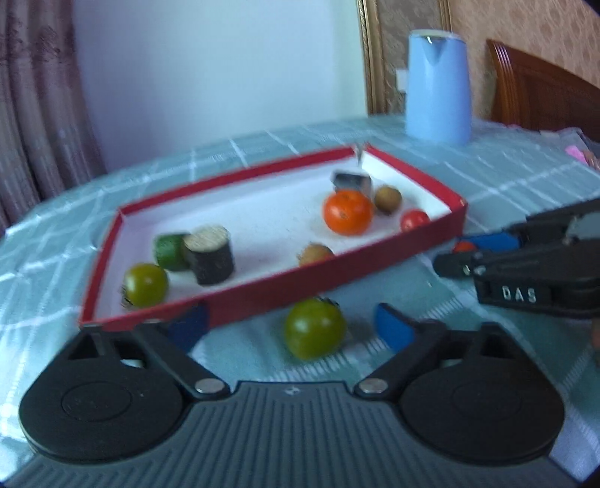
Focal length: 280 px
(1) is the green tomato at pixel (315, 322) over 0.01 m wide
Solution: Yep.
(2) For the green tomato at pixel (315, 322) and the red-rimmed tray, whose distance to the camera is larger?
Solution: The red-rimmed tray is the farther one.
